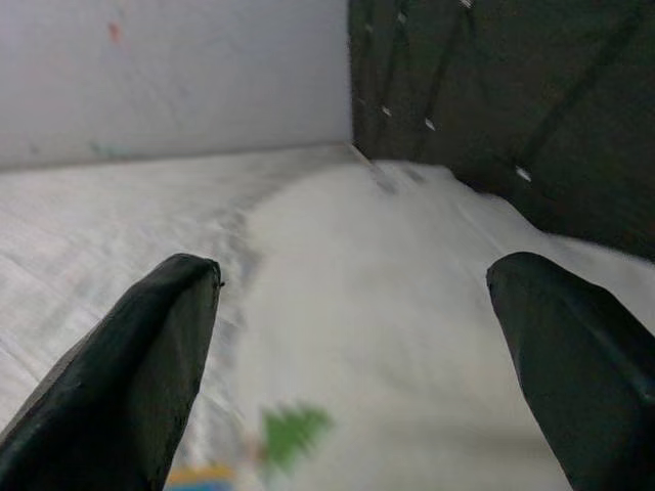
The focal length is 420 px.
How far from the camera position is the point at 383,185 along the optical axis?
1.456ft

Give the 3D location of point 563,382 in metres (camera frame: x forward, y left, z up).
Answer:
(0.075, -0.042, -0.026)

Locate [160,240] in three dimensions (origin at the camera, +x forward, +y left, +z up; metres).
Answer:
(0.764, 0.310, 0.000)

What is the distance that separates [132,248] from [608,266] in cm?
71.0

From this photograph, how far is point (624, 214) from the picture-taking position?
32.3 centimetres

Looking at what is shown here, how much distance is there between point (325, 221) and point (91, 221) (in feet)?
2.235

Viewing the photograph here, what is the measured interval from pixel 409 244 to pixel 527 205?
20.3cm

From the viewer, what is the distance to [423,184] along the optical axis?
0.438 meters

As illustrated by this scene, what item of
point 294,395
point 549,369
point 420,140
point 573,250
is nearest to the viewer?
point 549,369

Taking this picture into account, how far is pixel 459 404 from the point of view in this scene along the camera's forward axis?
205 millimetres

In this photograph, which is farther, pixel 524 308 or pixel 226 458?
pixel 226 458

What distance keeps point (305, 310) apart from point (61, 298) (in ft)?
1.568

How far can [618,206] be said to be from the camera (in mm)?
329

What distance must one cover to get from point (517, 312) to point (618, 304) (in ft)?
0.072

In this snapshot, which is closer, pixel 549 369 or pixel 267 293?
pixel 549 369

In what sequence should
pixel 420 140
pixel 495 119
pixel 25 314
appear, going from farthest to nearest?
1. pixel 420 140
2. pixel 25 314
3. pixel 495 119

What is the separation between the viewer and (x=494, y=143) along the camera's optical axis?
503 mm

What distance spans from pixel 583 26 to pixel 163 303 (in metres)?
0.414

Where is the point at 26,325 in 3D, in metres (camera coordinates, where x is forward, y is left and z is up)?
(0.545, 0.396, -0.111)

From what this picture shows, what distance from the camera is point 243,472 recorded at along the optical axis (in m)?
0.227

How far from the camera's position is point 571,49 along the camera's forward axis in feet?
1.194

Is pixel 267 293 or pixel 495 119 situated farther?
pixel 495 119

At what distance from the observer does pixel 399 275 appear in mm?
293
